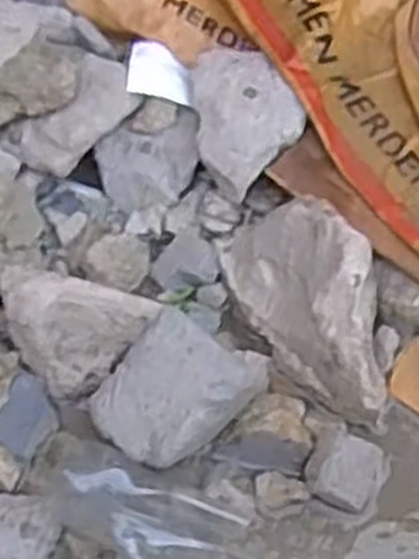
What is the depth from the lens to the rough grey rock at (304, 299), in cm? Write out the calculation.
Edges: (241, 227), (377, 425)
Physical size across the line of sight ~ 17.9 cm
Size in the image = sqrt((377 - 241)**2 + (425 - 227)**2) = 240 px
Focal length ~ 930 px
Distance = focal length * physical size / size in the image = 930 * 17.9 / 240 = 69.4 cm
